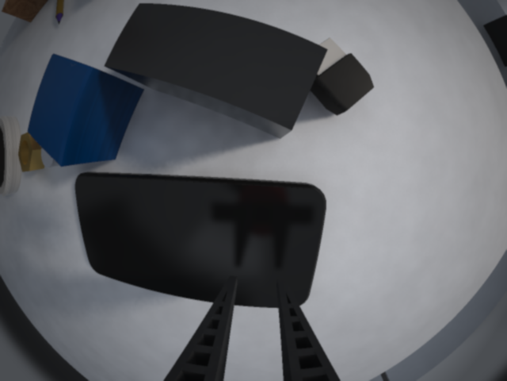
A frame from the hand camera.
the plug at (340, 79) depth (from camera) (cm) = 8
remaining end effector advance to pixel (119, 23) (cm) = 2
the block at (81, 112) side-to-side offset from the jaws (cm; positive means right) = -7
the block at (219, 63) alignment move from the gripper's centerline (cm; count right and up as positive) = [-1, 9]
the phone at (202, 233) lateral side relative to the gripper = left
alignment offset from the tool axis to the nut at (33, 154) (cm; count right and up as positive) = [-18, 7]
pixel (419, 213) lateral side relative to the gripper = right
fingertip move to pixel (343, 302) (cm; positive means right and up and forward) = [6, -3, 1]
